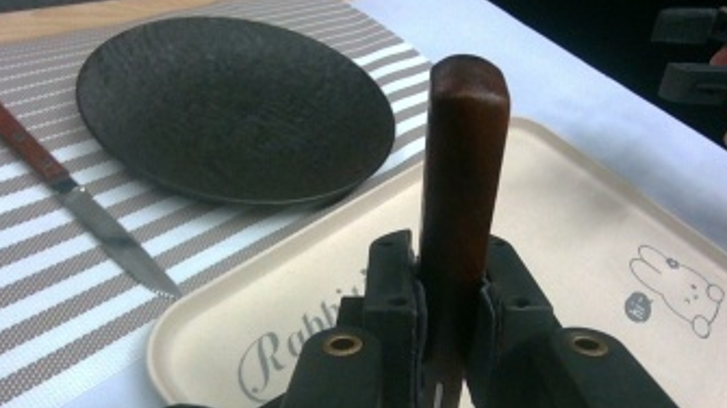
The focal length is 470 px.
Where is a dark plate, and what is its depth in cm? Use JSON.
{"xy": [231, 109], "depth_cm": 33.7}
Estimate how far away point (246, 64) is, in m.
0.37
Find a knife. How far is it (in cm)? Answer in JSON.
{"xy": [120, 244], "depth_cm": 25.3}
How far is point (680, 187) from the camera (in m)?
0.46
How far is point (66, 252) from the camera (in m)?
0.24
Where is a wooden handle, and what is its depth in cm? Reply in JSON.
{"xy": [472, 103], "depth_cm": 7.1}
